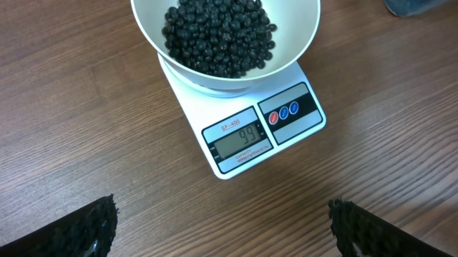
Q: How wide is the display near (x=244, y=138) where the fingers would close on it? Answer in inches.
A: 0.8 in
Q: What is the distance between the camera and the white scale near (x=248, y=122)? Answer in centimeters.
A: 26.6 cm
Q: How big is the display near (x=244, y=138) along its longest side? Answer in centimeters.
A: 5.1 cm
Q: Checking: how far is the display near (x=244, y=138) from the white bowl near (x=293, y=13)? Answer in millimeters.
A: 142 mm
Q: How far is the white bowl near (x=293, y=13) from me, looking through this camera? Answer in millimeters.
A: 242 mm
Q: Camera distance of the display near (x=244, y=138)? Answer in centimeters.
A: 26.4 cm
